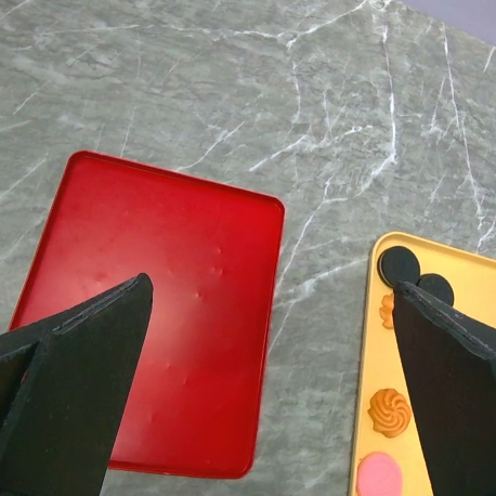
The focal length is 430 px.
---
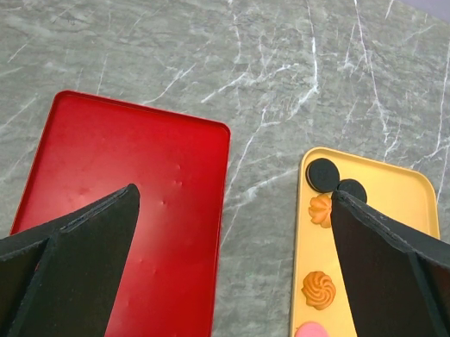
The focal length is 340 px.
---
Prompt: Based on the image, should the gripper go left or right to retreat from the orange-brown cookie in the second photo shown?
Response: Left

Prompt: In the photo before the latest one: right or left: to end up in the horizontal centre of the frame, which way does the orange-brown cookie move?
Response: Left

